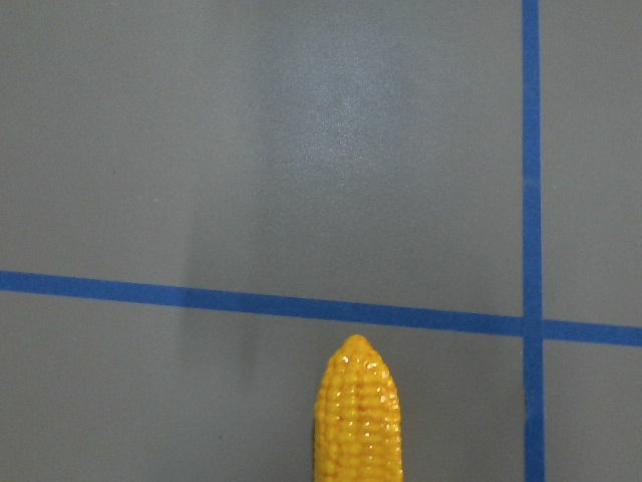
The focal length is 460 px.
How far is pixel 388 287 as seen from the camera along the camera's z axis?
0.772ft

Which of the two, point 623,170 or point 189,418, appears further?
point 623,170

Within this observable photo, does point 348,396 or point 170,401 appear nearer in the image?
point 348,396

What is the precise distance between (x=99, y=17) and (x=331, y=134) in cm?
14.5

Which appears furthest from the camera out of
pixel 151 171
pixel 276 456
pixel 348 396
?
pixel 151 171

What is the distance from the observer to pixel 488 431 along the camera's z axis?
0.736ft

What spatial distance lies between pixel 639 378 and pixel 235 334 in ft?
0.667

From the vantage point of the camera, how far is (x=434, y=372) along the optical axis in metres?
0.229

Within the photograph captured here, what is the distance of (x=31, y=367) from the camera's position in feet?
0.733

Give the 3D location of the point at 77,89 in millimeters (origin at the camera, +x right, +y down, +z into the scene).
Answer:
(-131, -80, 249)

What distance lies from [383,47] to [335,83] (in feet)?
0.114

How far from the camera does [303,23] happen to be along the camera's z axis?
25.9cm

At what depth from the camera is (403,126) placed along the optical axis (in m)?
0.250

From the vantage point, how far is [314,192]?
0.243 meters

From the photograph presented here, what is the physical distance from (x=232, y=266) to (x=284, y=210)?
3.9 centimetres

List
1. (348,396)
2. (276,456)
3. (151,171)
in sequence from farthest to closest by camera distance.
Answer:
1. (151,171)
2. (276,456)
3. (348,396)

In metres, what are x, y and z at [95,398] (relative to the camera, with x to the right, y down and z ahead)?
(-0.108, 0.076, 0.222)

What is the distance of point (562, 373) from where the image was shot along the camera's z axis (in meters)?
0.230

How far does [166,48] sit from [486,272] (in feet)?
0.688

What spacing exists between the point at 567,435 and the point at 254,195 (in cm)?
19.6

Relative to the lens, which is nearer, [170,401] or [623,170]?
[170,401]

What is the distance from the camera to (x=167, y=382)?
0.736 ft

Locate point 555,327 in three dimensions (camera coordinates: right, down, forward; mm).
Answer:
(119, 45, 234)
